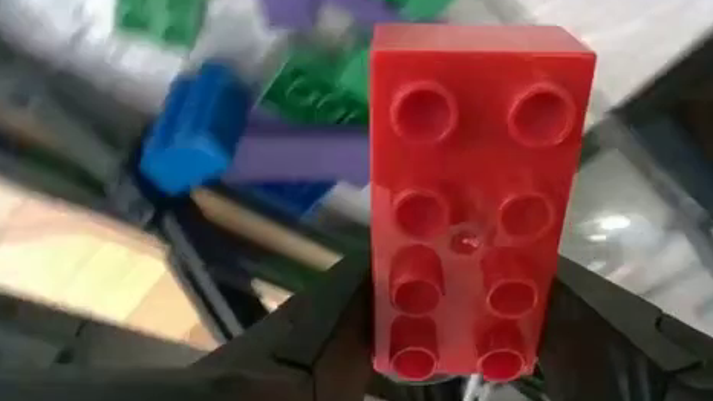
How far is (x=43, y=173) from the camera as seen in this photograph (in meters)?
0.269

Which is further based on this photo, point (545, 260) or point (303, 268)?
point (303, 268)

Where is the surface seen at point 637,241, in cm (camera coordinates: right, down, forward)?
(22.3, 3.2, 37.8)

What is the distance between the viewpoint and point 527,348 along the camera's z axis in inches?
3.53

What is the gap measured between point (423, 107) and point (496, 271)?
3.1 cm

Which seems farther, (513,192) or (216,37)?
(216,37)

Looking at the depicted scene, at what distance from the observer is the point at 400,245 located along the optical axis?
0.081 metres

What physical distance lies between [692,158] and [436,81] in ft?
1.086

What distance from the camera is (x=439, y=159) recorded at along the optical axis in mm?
73

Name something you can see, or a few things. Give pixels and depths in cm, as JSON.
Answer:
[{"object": "long red block", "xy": [475, 202], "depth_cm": 7.6}]

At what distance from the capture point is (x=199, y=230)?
0.246 meters

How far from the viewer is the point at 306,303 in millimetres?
78

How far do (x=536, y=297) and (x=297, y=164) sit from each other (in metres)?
0.178

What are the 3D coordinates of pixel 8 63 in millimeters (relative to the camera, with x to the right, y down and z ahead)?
(-155, -61, 228)

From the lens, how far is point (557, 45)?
0.067 metres

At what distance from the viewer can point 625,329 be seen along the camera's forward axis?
0.065 meters

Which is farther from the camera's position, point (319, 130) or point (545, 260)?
point (319, 130)

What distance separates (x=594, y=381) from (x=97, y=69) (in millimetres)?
258
